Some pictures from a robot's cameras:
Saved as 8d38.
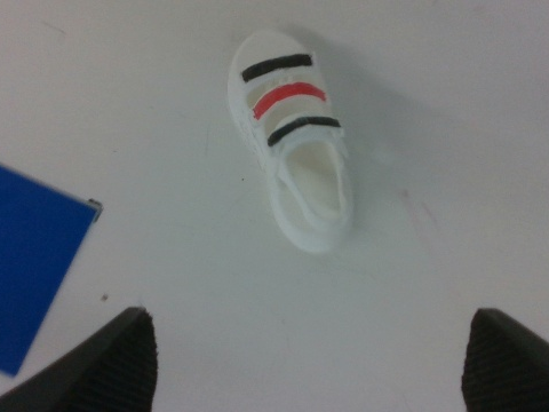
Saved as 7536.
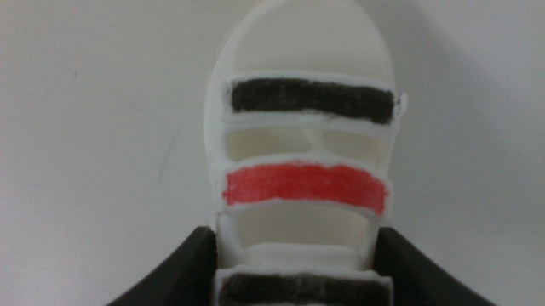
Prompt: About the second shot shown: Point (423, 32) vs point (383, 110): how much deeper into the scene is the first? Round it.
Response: 4 centimetres

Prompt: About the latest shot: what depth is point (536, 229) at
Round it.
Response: 15 centimetres

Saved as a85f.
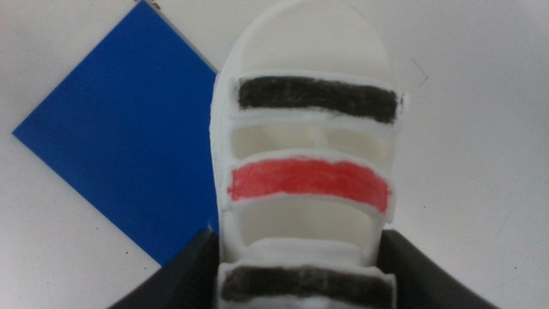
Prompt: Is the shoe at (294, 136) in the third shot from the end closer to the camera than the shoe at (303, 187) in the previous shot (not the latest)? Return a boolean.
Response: false

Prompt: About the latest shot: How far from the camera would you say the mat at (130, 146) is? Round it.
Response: 21 centimetres

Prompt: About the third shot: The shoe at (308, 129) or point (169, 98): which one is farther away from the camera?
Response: point (169, 98)

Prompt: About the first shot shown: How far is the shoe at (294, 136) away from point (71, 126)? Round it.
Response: 14 centimetres

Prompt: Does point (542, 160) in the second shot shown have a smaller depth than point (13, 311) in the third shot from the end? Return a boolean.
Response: true

